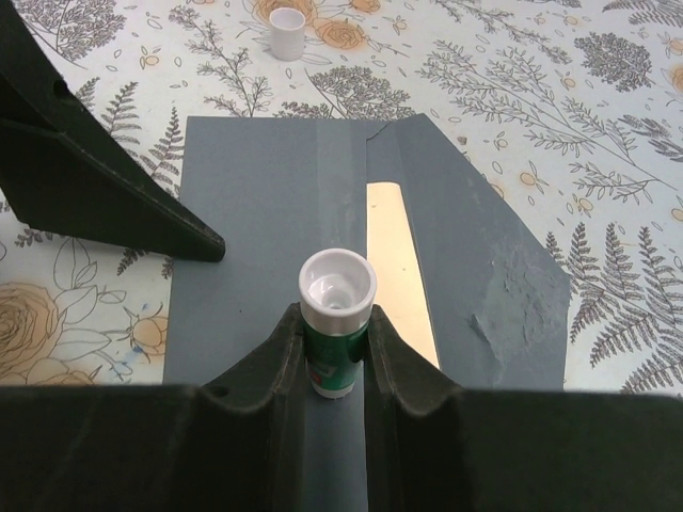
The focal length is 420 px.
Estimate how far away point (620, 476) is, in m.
0.030
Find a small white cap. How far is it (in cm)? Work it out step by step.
Location: (286, 32)
Edge pixels: (270, 34), (303, 34)
Apparent span = 303 − 270 = 33 px
Real span ≈ 1.9 cm
Distance from the camera = focal length × real span ÷ apparent span = 420 × 1.9 ÷ 33 = 24.2 cm
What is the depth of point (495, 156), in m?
0.233
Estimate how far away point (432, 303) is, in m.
0.184
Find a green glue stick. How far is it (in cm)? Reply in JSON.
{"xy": [335, 321], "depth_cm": 10.4}
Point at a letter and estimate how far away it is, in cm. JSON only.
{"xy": [396, 248], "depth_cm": 19.6}
